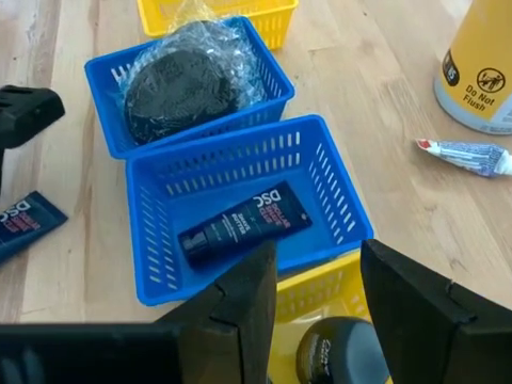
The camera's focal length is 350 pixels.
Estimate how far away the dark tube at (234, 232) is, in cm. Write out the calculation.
True span: about 9.9 cm
Edges: (186, 255), (299, 202)
Span in pixels = sqrt((299 - 186)^2 + (255 - 202)^2) = 125 px
Depth = focal length * true span / span in pixels = 350 * 9.9 / 125 = 27.7 cm
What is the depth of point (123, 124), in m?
0.295
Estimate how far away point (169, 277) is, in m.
0.244
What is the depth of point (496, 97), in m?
0.299
